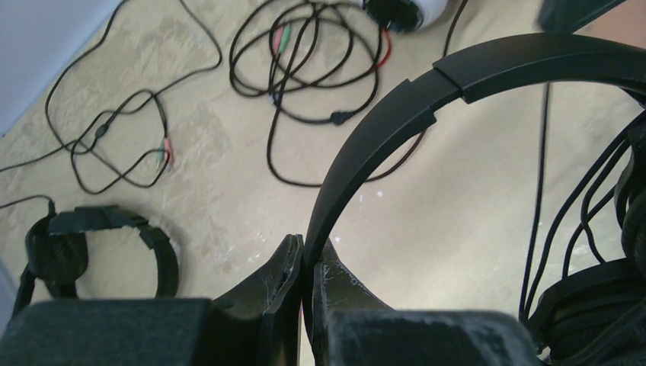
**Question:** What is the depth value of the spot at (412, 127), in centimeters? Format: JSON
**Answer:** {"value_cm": 8.2}

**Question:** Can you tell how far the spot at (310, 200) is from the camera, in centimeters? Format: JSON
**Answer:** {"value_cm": 39.2}

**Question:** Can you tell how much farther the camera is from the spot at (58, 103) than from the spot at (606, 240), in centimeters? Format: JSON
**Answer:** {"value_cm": 17.5}

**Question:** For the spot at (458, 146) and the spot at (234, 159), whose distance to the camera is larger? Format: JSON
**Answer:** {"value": "spot at (234, 159)"}

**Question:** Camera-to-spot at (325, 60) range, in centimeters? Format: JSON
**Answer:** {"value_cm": 40.5}

